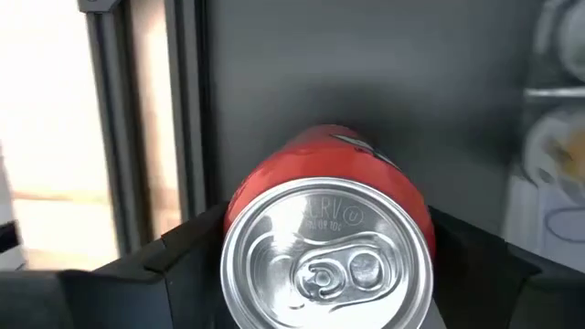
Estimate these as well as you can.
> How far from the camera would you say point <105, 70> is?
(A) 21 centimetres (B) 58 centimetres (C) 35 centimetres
A
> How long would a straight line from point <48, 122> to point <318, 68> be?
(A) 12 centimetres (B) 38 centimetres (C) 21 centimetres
C
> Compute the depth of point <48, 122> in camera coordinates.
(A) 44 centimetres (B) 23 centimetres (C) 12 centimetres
B
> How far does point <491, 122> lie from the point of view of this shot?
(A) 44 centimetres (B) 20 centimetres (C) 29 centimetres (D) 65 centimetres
B
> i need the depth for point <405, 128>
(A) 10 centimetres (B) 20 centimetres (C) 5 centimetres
B
